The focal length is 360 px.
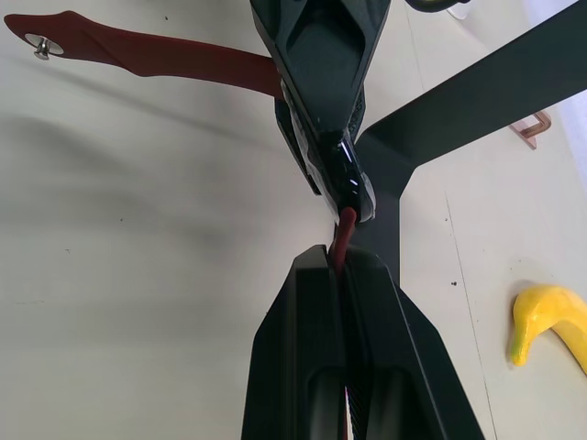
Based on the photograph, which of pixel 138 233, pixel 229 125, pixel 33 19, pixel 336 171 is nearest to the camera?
pixel 336 171

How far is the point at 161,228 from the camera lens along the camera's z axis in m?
0.14

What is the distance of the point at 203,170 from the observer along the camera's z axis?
0.534 feet

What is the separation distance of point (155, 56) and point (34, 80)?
64mm

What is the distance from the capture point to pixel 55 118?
0.13 metres

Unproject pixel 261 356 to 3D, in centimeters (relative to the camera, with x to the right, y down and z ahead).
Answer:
(-0.6, 2.4, 6.3)

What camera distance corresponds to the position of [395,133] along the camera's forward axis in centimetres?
21.5

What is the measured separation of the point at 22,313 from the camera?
0.11m

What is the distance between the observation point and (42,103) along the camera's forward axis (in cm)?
13.1

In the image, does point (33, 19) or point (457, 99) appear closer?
point (33, 19)

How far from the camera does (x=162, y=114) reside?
159 millimetres

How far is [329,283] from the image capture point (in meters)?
0.07

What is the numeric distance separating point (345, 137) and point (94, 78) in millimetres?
127

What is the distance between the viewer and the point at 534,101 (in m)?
0.17

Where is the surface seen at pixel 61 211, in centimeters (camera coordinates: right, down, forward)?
(-8.2, -0.3, 12.5)

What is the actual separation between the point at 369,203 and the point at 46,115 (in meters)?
0.13

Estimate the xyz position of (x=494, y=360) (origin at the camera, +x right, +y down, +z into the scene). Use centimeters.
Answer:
(14.7, 10.4, 25.9)

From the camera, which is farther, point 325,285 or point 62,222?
point 62,222

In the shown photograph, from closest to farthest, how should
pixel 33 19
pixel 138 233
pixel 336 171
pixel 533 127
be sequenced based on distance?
pixel 336 171 < pixel 33 19 < pixel 138 233 < pixel 533 127

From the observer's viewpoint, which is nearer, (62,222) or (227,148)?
(62,222)

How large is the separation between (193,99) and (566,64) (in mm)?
165

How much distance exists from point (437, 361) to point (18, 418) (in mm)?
117

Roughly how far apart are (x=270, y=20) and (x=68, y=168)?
10.3 cm
